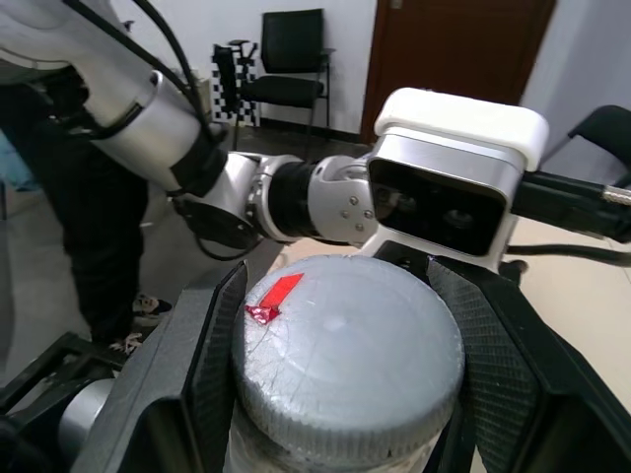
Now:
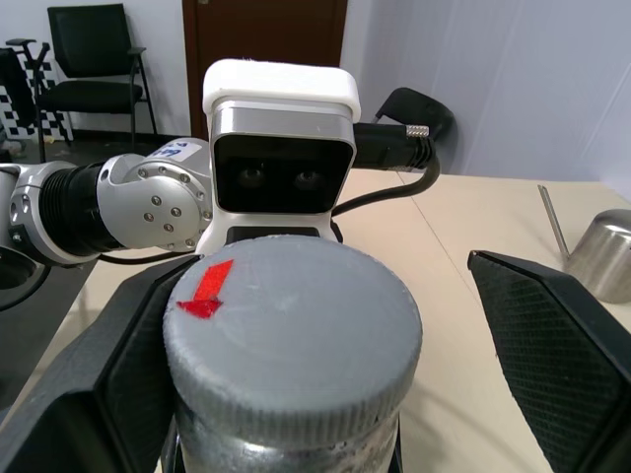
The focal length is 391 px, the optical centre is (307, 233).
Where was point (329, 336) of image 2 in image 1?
moved
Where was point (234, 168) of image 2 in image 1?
moved
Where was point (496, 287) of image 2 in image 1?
on the gripper
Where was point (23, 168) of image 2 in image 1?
[263, 158]
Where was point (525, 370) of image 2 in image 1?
on the gripper
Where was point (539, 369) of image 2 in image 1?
on the gripper
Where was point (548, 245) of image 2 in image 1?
out of view
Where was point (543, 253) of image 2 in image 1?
out of view
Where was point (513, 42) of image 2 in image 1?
out of view
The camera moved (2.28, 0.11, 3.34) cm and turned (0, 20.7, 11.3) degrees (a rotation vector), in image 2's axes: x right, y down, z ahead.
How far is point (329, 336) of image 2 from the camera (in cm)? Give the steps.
In image 1: it moved, so can't triangulate
Depth ~ 6.5 cm
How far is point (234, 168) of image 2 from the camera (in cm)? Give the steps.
In image 1: it moved, so can't triangulate
Depth ~ 11.8 cm
